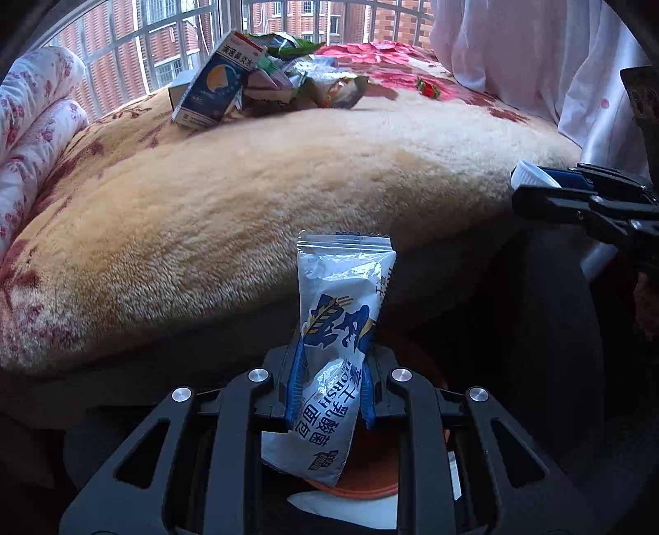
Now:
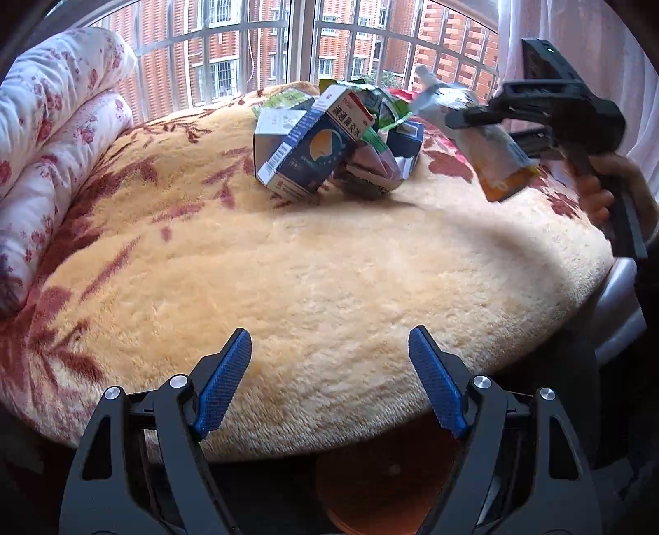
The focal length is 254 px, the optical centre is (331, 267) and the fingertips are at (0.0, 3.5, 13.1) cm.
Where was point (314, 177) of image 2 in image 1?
[216, 106]
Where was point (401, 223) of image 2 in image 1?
[289, 120]
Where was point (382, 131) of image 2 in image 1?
[278, 60]
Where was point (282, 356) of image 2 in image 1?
[152, 216]
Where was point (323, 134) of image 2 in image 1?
[217, 70]
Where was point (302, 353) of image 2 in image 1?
[169, 212]
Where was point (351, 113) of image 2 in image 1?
[240, 49]
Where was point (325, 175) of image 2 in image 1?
[226, 104]
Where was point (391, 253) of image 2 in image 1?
[269, 137]
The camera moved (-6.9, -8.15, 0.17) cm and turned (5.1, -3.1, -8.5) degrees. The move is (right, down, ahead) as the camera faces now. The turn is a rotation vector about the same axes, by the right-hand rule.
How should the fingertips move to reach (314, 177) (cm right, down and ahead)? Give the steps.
Same point in image 1: (216, 106)
Lens distortion: too large to triangulate
Depth: about 22.7 cm
Right of the camera: about -1.6 cm
Down from the camera: about -8.5 cm
Offset = (right, down, depth) - fingertips = (-1.6, -8.5, 22.7) - (0.0, 3.5, 13.1) = (-1.6, -12.0, 9.6) cm
If I closed now, would that point be between the fingertips? no
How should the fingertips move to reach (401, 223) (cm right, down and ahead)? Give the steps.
Same point in image 1: (289, 120)
Lens distortion: too large to triangulate
Depth: about 21.4 cm
Right of the camera: about 6.1 cm
Down from the camera: about -3.9 cm
Offset = (right, down, depth) - fingertips = (6.1, -3.9, 21.4) - (0.0, 3.5, 13.1) = (6.1, -7.4, 8.3) cm
If I closed now, would that point be between the fingertips? no
